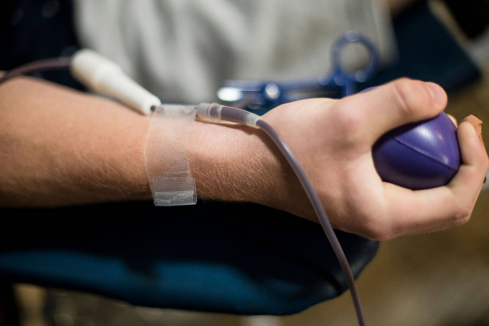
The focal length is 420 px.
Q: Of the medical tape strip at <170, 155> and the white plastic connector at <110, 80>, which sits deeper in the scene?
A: The white plastic connector is more distant.
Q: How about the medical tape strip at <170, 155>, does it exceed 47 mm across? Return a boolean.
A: false
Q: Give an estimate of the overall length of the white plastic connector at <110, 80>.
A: It measures roughly 0.072 m.
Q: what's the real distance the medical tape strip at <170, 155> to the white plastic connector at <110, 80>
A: Around 0.092 m, point to point.
